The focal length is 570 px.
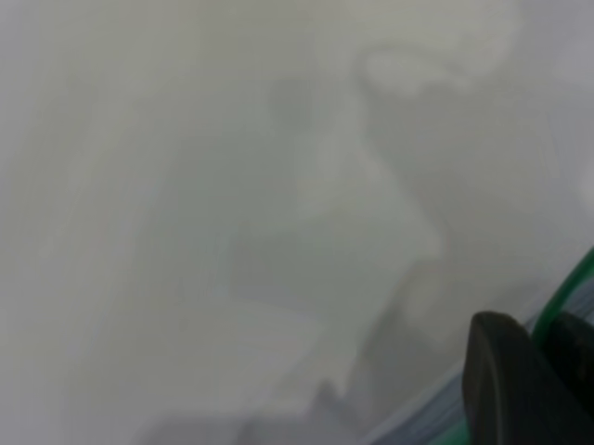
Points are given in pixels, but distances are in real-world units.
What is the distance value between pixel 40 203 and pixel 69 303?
0.160 ft

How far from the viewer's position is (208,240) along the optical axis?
25.5 centimetres

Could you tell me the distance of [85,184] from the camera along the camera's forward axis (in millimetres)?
258

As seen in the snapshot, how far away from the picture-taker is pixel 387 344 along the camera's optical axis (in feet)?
0.811

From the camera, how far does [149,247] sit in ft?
0.824

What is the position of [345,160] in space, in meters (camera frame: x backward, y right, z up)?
(-0.271, 0.020, 0.033)

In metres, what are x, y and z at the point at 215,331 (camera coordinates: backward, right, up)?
(-0.243, -0.037, -0.044)

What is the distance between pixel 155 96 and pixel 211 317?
0.366ft

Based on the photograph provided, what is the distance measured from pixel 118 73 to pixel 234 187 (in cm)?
8.1

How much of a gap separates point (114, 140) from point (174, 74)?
0.046 metres

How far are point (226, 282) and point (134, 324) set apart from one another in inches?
1.66

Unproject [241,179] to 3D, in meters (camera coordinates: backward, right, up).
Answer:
(-0.265, -0.029, 0.023)

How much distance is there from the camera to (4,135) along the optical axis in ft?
0.871

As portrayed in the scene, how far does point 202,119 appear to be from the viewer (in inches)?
10.86

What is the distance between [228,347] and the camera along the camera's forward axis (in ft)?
0.792

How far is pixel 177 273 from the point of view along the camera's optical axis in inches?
9.81

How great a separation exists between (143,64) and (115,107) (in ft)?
0.088

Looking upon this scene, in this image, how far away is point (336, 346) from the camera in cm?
24.5
